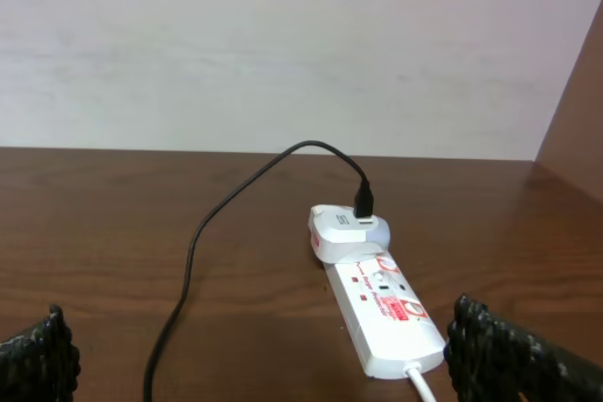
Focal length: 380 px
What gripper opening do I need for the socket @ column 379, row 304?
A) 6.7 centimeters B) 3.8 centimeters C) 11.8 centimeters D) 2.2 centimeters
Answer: A)
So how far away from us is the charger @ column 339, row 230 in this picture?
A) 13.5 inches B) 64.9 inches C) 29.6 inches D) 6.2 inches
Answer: A)
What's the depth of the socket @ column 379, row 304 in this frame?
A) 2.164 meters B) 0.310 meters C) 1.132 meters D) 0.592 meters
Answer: B)
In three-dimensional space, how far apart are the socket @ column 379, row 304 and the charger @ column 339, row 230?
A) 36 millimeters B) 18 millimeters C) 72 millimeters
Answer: C)
